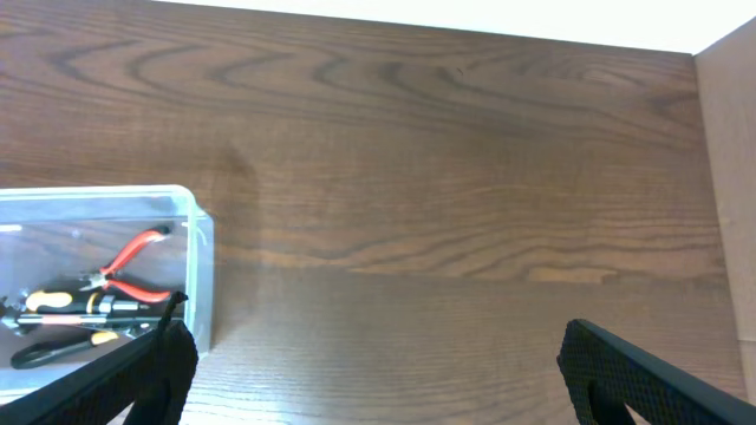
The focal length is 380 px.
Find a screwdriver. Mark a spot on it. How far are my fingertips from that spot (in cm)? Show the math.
Where the fingertips would meet: at (373, 351), depth ≈ 9.5 cm
Screwdriver: at (62, 301), depth ≈ 40.1 cm
Ahead = object depth - fingertip depth = 40.1 - 9.5 = 30.6 cm
Right of the fingertips ≈ -33.0 cm
Down from the fingertips ≈ 6.1 cm
Distance = √(ahead² + right² + down²) = √(30.6² + (-33.0)² + 6.1²) = 45.4 cm
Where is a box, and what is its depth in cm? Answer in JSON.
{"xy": [69, 226], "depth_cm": 44.9}
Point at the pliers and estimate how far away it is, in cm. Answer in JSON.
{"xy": [100, 279], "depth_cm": 42.0}
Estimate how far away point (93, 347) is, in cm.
41.9
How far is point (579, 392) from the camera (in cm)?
8.8
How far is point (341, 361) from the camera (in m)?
0.441
